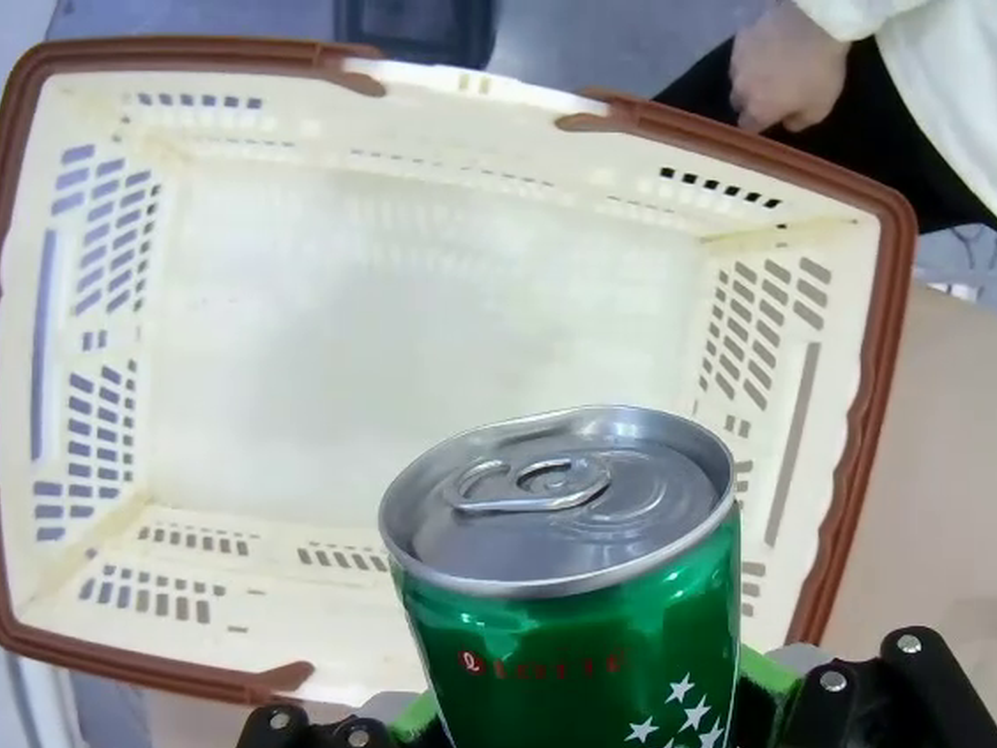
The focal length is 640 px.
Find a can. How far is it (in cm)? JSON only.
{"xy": [563, 543], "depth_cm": 9.0}
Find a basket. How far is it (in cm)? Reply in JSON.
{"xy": [285, 264], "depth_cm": 37.9}
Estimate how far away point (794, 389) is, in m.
0.309
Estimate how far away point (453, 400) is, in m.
0.418
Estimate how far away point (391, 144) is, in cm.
29.1
